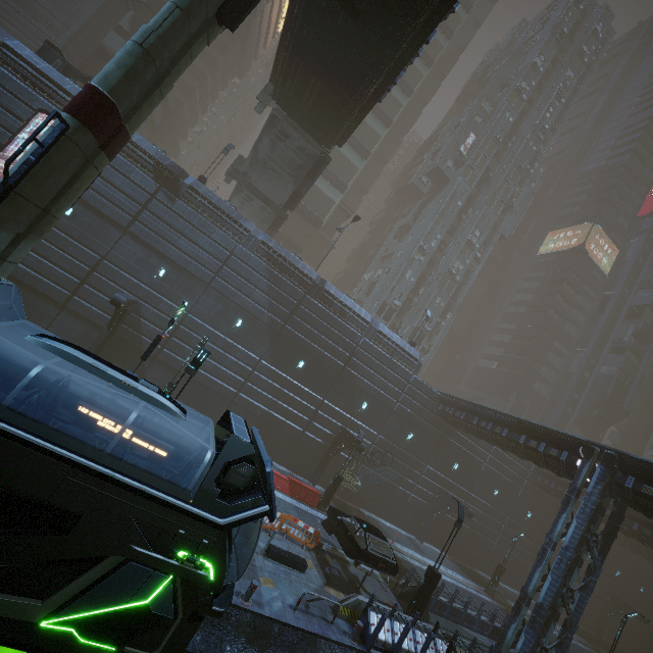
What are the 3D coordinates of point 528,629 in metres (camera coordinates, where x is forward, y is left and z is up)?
(15.83, -9.77, -14.67)

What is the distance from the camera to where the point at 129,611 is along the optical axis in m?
6.45

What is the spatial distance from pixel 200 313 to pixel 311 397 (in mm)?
10371

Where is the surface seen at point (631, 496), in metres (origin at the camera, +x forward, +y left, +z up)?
(15.82, -14.76, -8.23)

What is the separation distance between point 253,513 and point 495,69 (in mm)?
78460

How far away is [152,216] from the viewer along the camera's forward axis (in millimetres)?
21422

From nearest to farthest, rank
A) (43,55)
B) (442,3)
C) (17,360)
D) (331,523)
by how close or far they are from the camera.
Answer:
(17,360), (442,3), (331,523), (43,55)

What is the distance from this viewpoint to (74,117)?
891 cm

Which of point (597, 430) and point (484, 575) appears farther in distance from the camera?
point (597, 430)

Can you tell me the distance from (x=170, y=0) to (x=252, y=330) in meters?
17.5

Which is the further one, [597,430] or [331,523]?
[597,430]

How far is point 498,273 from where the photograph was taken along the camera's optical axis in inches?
2601

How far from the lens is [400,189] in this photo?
5647cm

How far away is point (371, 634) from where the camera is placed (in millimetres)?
11438

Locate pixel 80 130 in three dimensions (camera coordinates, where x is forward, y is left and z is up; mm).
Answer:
(9023, 6810, 5428)

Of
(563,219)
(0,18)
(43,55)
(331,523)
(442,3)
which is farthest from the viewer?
(563,219)

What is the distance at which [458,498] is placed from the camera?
3081 centimetres

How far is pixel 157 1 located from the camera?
109ft

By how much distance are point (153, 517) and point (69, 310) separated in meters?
19.5

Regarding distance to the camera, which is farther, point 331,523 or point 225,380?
point 225,380

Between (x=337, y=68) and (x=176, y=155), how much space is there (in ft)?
165

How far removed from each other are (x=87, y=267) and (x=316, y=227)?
29046 mm

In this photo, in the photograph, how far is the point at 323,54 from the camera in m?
16.0
